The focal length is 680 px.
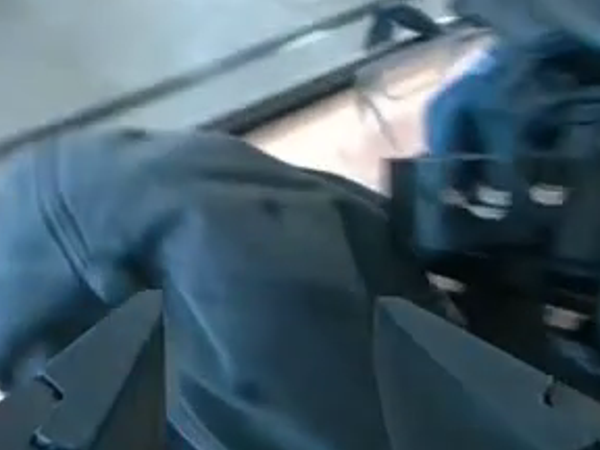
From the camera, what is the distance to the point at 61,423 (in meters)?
0.062

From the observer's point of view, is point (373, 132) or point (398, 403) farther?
point (373, 132)

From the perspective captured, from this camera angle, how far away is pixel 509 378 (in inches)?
3.16

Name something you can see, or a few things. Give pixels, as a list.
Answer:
- hat (171, 263)

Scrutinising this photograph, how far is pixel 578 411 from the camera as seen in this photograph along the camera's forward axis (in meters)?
0.073

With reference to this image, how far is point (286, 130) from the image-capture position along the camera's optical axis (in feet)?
1.972

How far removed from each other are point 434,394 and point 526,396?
0.013 m

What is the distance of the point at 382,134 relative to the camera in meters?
0.612

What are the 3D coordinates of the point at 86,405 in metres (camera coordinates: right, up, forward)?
(-0.022, -0.018, 0.066)

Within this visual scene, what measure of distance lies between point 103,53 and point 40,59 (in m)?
0.202

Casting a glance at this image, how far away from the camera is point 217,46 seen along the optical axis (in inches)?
89.48

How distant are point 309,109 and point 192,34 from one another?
1.811 metres

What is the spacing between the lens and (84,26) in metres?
2.255

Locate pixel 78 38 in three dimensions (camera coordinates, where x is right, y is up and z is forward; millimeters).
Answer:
(-750, 630, 2188)

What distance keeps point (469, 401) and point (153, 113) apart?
1.973 metres

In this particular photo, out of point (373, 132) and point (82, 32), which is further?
point (82, 32)

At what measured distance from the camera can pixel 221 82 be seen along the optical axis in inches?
83.72
